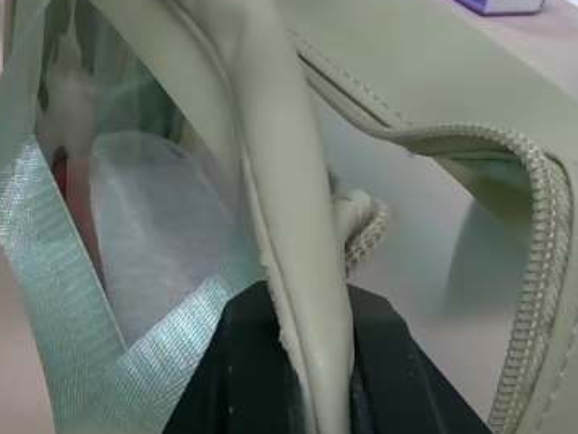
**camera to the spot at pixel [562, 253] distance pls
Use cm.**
8.6 centimetres

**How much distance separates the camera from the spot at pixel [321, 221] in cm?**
8.1 centimetres

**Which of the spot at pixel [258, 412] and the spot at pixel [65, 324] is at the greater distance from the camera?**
the spot at pixel [65, 324]

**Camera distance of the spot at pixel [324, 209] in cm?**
8.2 centimetres

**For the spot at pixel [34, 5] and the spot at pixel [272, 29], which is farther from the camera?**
the spot at pixel [34, 5]

